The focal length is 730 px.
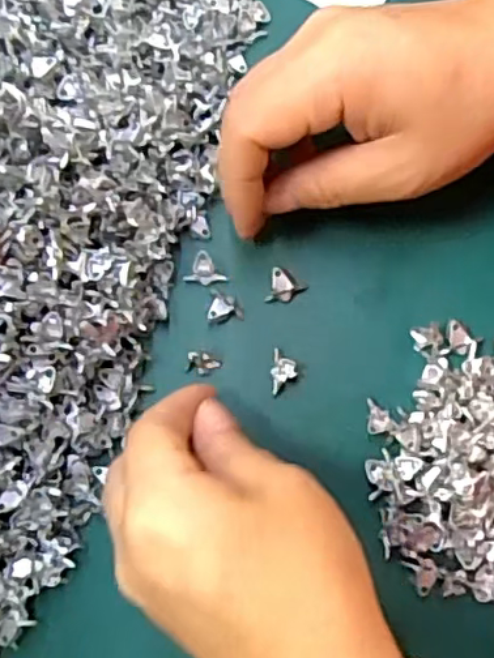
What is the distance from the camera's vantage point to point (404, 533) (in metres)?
0.267

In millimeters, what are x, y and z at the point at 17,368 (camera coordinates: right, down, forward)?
(-83, 15, 265)

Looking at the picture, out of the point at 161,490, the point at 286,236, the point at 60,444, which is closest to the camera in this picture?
the point at 161,490

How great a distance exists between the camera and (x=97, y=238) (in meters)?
0.286

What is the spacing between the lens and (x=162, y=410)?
25.5 cm

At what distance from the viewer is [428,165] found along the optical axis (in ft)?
0.805

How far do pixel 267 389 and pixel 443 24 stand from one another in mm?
147

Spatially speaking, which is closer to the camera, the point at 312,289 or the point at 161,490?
the point at 161,490

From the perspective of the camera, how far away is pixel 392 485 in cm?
27.2

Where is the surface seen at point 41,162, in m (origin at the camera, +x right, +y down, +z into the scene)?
(-0.075, -0.061, 0.268)

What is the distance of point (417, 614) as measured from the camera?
0.266m

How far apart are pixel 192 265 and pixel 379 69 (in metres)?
0.115

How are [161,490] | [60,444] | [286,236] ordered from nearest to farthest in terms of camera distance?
[161,490] < [60,444] < [286,236]

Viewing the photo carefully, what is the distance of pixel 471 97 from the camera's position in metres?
0.235

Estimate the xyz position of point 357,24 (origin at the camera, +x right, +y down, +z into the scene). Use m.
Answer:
(0.035, -0.096, 0.230)

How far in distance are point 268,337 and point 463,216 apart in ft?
0.320

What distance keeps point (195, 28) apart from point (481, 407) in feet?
0.656

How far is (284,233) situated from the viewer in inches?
12.03

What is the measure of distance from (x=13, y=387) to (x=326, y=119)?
0.147 metres

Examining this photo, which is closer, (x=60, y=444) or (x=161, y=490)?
(x=161, y=490)

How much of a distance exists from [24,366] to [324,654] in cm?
14.6

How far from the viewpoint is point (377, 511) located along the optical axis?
10.83 inches
